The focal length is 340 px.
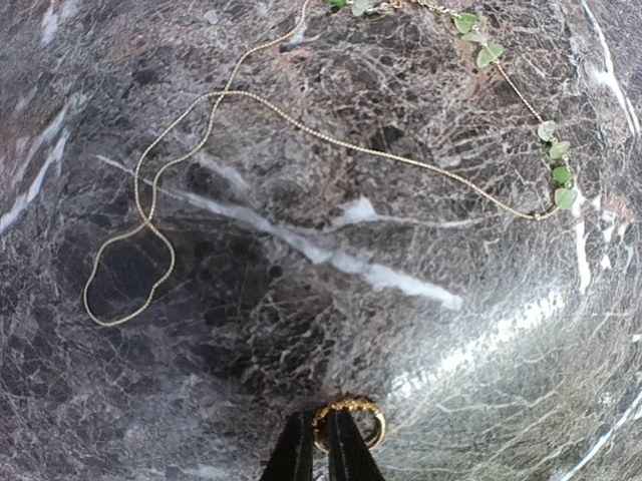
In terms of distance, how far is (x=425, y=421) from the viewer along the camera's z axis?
98mm

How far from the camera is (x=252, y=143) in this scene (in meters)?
0.088

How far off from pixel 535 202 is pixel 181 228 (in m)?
0.107

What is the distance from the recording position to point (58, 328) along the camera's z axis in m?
0.090

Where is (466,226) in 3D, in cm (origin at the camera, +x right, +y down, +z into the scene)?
(4.5, -0.4, 9.3)

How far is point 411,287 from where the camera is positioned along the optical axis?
0.094m

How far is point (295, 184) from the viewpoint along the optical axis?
9.0cm

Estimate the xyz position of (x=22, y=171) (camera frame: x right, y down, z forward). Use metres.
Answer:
(-0.097, -0.023, 0.085)

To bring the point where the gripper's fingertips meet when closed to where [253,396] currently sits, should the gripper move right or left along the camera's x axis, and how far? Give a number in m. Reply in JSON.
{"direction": "left", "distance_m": 0.020}

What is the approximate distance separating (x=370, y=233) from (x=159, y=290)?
0.061 metres

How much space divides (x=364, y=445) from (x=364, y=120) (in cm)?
8.3

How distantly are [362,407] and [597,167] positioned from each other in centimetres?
11.8

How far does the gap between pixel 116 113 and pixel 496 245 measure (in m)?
0.120

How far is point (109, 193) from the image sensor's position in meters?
0.088

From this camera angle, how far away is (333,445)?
0.282 feet

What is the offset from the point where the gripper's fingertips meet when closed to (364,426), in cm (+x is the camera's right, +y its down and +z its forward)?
(1.4, 0.4, 0.4)

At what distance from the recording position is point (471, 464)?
10.1cm

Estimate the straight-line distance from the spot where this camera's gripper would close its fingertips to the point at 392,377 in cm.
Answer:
2.6

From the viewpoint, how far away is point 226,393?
94 millimetres

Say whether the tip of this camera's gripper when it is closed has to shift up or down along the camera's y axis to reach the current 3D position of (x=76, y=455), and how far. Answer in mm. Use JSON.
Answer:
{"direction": "down", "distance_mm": 29}

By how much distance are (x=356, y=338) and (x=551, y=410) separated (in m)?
0.090

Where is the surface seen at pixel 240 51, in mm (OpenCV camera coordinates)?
(-21, -54, 86)
